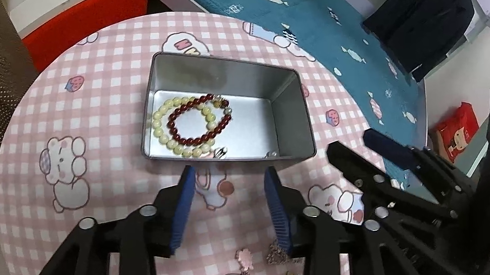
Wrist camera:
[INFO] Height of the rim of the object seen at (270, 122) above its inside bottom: 6 centimeters
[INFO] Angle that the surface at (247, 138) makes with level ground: 1 deg
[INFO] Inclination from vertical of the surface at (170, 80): 1 deg
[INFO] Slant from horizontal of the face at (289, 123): 89 deg
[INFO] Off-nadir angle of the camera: 28 deg
